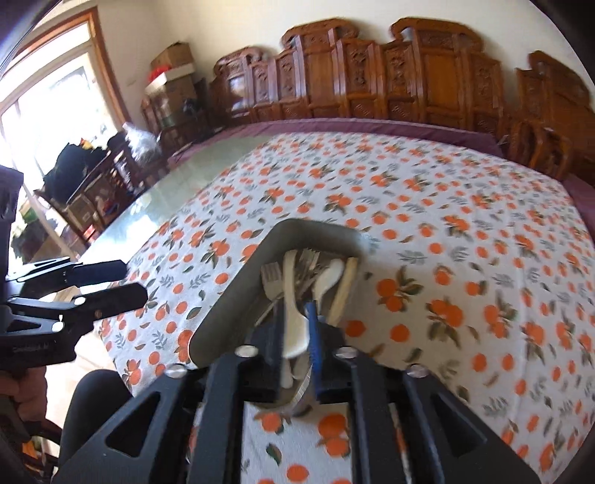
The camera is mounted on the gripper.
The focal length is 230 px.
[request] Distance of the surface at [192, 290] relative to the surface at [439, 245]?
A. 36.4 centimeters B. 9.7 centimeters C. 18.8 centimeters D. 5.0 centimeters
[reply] A.
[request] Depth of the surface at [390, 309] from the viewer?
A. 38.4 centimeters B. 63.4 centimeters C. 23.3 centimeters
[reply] C.
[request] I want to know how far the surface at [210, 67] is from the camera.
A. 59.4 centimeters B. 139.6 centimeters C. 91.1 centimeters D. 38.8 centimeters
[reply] B.
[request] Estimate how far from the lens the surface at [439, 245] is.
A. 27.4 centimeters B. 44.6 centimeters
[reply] A.
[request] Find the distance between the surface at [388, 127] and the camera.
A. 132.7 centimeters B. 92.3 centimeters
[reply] B.
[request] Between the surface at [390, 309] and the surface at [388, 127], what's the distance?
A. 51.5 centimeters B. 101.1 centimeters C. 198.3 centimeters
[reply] B.
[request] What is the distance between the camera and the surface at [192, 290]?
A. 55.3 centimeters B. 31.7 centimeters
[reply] B.
